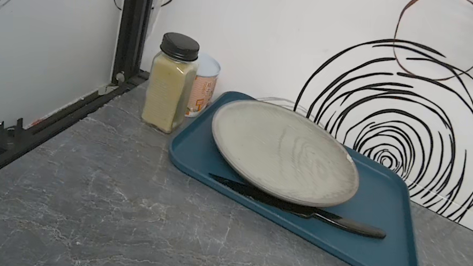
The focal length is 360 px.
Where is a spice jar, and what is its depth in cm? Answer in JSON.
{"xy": [171, 76], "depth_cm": 40.5}
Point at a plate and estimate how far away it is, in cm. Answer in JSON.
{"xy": [275, 145], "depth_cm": 48.6}
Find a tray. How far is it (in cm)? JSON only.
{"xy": [378, 205], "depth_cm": 47.6}
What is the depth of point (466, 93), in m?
0.51
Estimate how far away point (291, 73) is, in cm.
55.8
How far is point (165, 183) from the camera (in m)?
0.37
